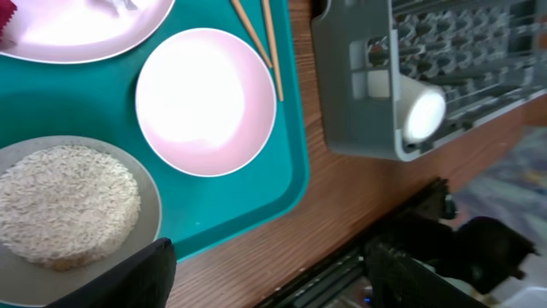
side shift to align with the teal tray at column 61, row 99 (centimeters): 16.4 to the left
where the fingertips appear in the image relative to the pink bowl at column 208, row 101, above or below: below
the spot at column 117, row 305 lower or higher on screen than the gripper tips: lower
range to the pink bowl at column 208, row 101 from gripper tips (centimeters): 20.0
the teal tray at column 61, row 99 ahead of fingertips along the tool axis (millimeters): 139
